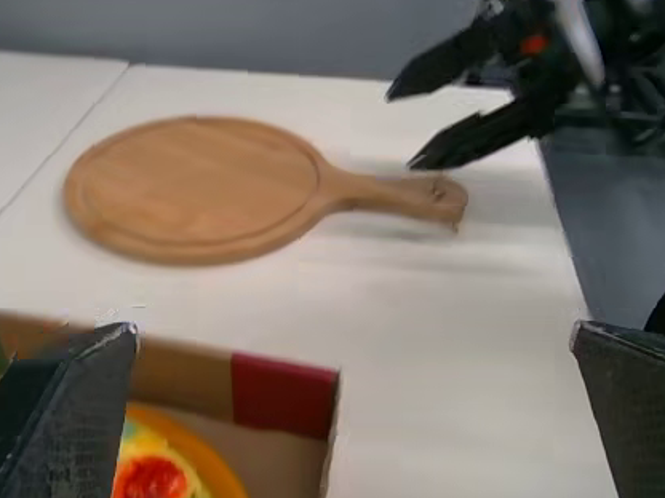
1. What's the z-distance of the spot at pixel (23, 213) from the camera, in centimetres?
42.3 cm.
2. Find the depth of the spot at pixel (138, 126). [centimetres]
51.7 cm.
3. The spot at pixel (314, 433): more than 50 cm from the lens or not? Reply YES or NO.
NO.
